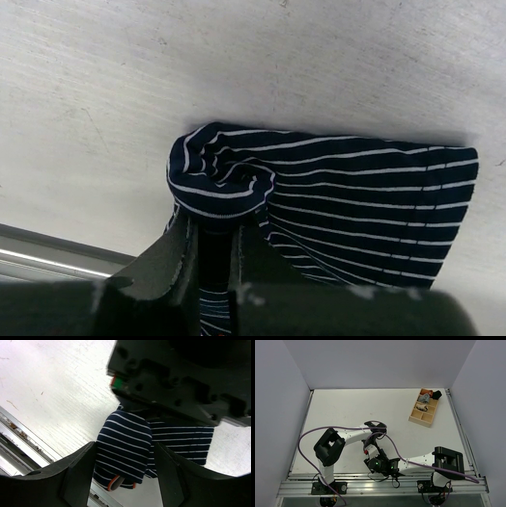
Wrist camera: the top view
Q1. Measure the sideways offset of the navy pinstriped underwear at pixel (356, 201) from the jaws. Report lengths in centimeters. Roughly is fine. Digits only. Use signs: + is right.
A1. 5

